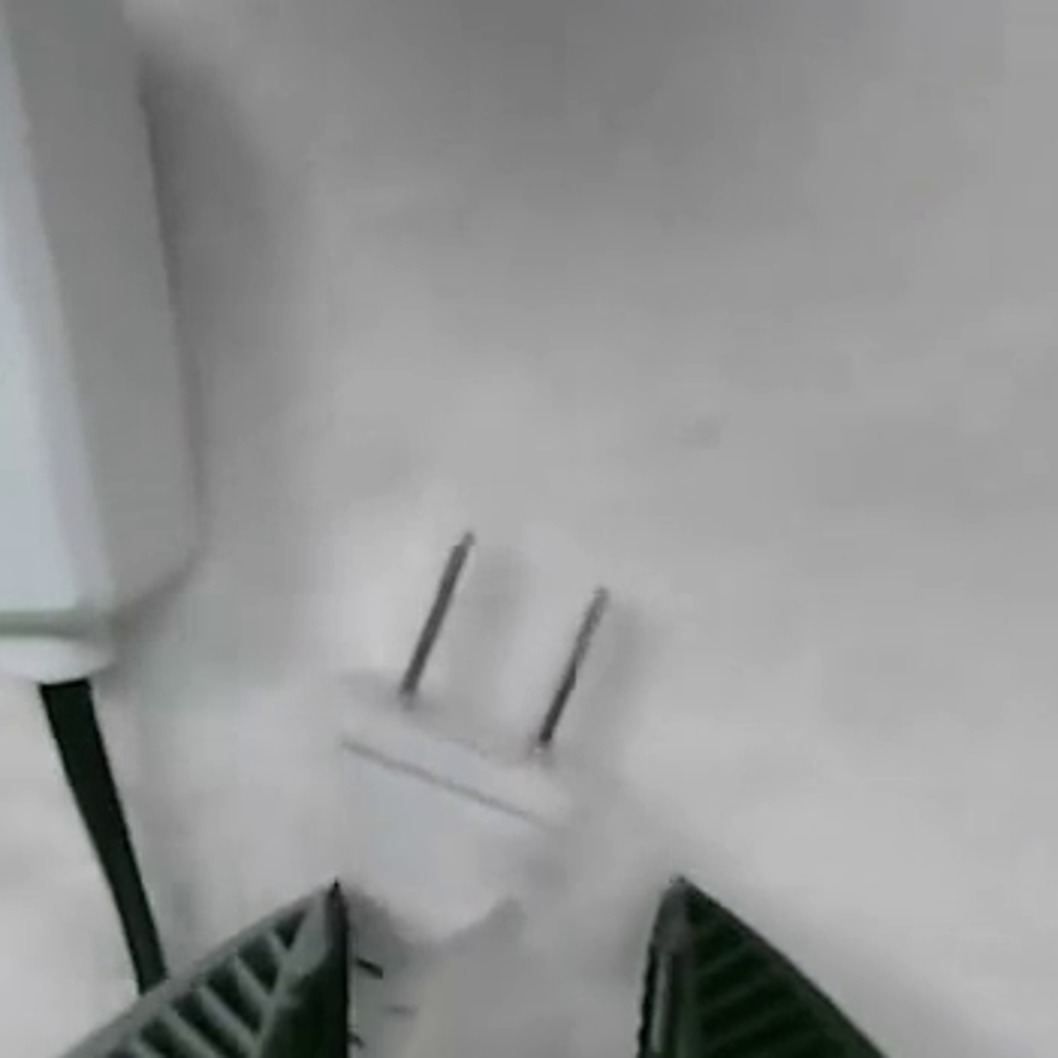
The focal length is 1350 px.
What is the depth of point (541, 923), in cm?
13.6
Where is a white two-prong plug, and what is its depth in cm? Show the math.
Pixel: (462, 809)
Edge pixels: (342, 802), (562, 836)
Size in pixels = sqrt((562 - 342)**2 + (836 - 802)**2) = 223 px
Actual size ~ 2.0 cm
Depth = focal length * actual size / size in pixels = 1350 * 2.0 / 223 = 12.1 cm
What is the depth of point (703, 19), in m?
0.108
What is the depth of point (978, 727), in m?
0.121
